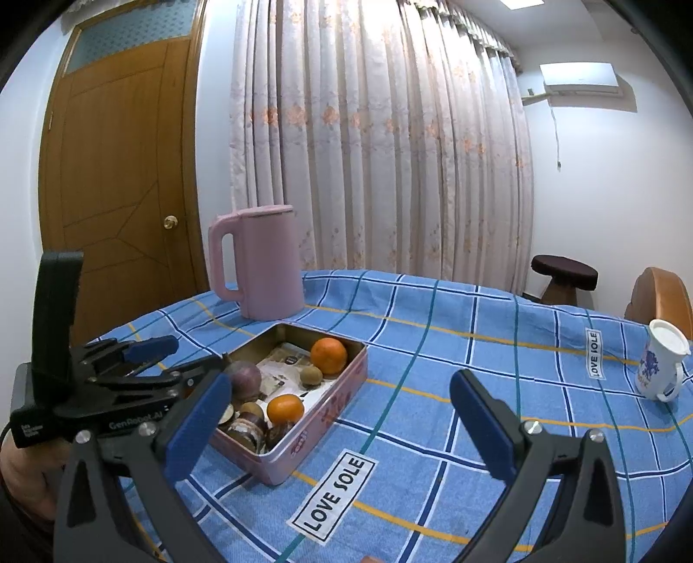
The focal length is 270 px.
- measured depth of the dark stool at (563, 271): 141 cm
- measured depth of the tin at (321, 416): 24 cm
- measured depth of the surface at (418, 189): 136 cm
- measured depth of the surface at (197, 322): 48 cm
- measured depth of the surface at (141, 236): 86 cm
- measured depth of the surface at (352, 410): 28 cm
